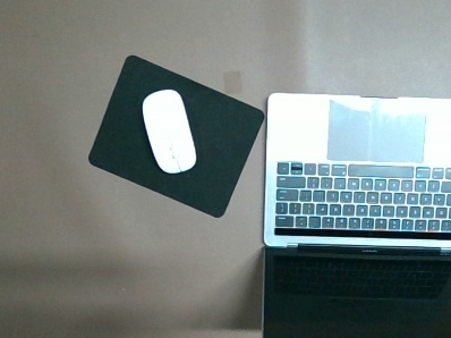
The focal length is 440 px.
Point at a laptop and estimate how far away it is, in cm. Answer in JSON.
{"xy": [374, 177], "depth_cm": 61.3}
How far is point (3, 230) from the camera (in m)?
0.64
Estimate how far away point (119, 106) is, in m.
0.61
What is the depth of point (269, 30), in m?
0.60
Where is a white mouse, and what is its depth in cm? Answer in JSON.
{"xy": [163, 108], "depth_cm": 59.2}
